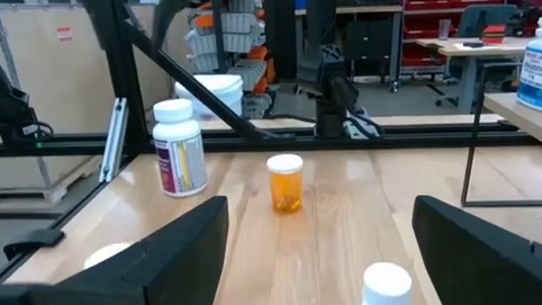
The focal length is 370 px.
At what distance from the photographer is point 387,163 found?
1.905ft

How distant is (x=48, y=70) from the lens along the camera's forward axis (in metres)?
2.19

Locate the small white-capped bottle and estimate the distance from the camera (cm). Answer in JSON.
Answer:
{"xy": [385, 302], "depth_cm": 24.6}

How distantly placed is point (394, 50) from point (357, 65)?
44.5cm

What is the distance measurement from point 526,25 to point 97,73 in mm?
3214

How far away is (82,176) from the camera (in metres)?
2.52

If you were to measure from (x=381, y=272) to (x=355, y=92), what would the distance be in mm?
414

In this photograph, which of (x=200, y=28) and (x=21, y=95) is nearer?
(x=21, y=95)

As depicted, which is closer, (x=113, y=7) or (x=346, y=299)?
(x=346, y=299)

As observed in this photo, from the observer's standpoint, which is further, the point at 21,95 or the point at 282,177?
the point at 21,95

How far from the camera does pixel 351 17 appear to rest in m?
4.02

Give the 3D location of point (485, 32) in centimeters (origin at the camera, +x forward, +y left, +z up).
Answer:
(240.6, -146.6, 82.3)

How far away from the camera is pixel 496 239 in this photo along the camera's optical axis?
0.07 metres

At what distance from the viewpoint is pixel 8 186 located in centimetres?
222.4

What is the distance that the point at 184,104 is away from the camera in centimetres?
49.8

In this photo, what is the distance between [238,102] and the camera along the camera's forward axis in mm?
2454

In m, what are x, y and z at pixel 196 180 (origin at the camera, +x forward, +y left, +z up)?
(0.522, 0.105, -0.040)

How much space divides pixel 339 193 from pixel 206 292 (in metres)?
0.43
